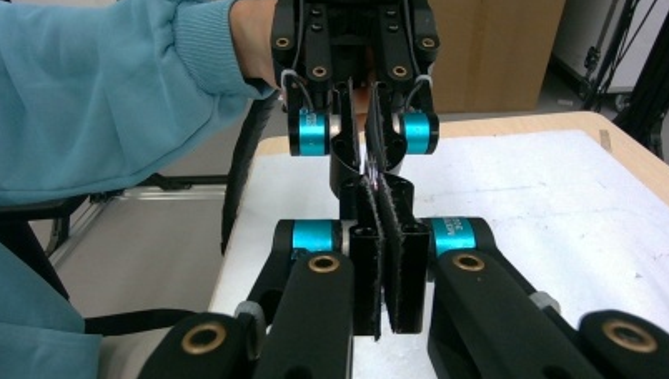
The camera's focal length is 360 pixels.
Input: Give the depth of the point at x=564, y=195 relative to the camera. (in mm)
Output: 441 mm.
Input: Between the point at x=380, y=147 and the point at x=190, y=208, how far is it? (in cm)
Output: 165.8 cm.
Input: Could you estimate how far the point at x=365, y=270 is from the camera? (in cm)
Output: 8.7 cm.
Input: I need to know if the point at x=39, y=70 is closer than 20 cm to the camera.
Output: No.
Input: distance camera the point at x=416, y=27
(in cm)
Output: 16.5 cm.
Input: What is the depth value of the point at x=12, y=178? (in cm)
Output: 30.6 cm.
